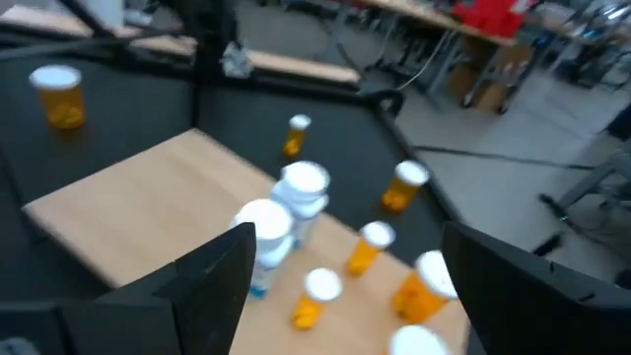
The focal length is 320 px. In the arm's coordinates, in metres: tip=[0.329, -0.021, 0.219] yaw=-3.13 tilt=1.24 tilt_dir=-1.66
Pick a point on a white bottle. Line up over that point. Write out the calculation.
White bottle: pixel (299, 191)
Going straight down, the gripper lands: below the image
Error right in the image ≈ 0.003 m
Error up in the image ≈ 0.138 m
Image right, in the arm's axes = (cos(yaw), sin(yaw)) = (cos(-3.13), sin(-3.13)) = (-1.000, -0.012)
Image up, in the arm's axes = (-sin(yaw), cos(yaw)) = (0.012, -1.000)
Move = error right · image right + error up · image up = 0.003 · (-1.000, -0.012) + 0.138 · (0.012, -1.000) = (-0.001, -0.138) m
Goal = tip + move = (0.329, -0.021) + (-0.001, -0.138) = (0.328, -0.159) m
Length of the move = √((-0.001)² + (-0.138)²) = 0.138 m
Lined up already (within 0.02 m)? 0.138 ≥ 0.02, so no
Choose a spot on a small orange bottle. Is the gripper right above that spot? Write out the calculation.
Small orange bottle: pixel (378, 232)
Going straight down, the gripper lands: below the image
Error right in the image ≈ 0.083 m
Error up in the image ≈ 0.125 m
Image right, in the arm's axes = (cos(yaw), sin(yaw)) = (cos(-3.13), sin(-3.13)) = (-1.000, -0.012)
Image up, in the arm's axes = (-sin(yaw), cos(yaw)) = (0.012, -1.000)
Move = error right · image right + error up · image up = 0.083 · (-1.000, -0.012) + 0.125 · (0.012, -1.000) = (-0.082, -0.126) m
Goal = tip + move = (0.329, -0.021) + (-0.082, -0.126) = (0.247, -0.147) m
Length of the move = √((-0.082)² + (-0.126)²) = 0.150 m
Lined up (within 0.02 m)? 0.150 ≥ 0.02, so no
